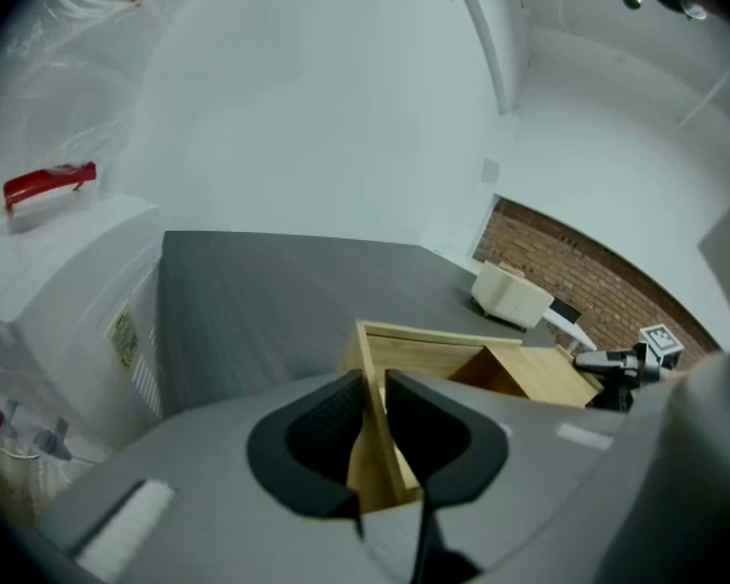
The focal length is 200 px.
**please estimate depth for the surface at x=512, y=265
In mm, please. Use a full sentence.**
Seen from the camera, the surface at x=512, y=265 lies at a depth of 1439 mm.

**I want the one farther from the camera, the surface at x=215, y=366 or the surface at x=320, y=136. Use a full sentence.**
Checking the surface at x=215, y=366 against the surface at x=320, y=136, the farther from the camera turns out to be the surface at x=320, y=136.

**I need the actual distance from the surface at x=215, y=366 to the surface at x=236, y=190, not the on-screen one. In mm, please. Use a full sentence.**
The actual distance between the surface at x=215, y=366 and the surface at x=236, y=190 is close to 386 mm.

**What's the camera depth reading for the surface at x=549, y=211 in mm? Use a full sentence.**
The surface at x=549, y=211 appears at a camera distance of 1097 mm.

